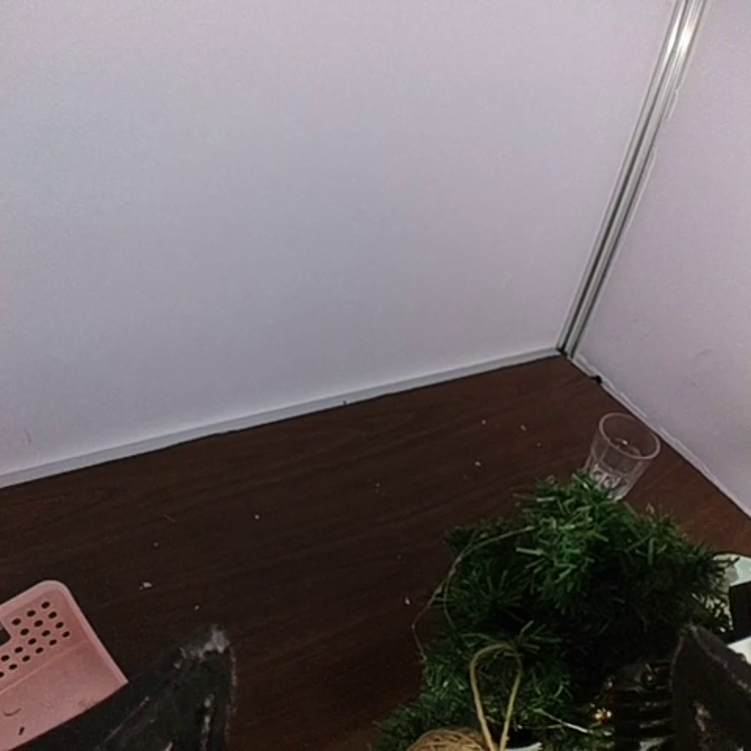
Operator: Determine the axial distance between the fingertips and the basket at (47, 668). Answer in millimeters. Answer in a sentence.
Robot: In the gripper's forward direction, the gap from the tips to the basket at (47, 668) measures 123 millimeters.
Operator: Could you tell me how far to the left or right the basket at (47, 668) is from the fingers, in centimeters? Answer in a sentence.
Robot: The left-right offset of the basket at (47, 668) with respect to the end effector is 34.2 centimeters to the left.
